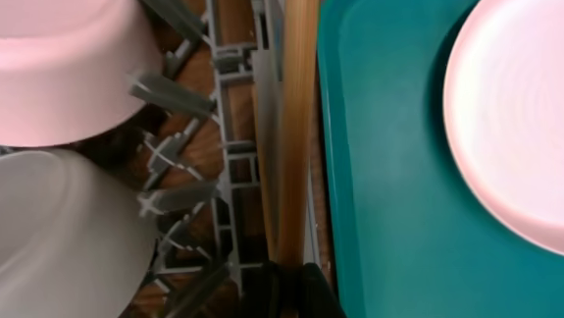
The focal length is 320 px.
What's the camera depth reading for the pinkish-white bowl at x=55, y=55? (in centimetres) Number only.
13.1
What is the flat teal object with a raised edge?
It is a teal tray.
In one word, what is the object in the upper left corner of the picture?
Bowl
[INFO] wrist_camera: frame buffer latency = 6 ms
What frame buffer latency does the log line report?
6 ms
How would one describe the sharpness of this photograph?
Soft and slightly blurry
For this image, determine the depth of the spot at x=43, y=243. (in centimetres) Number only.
12.3
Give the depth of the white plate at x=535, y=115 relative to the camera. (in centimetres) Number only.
19.6
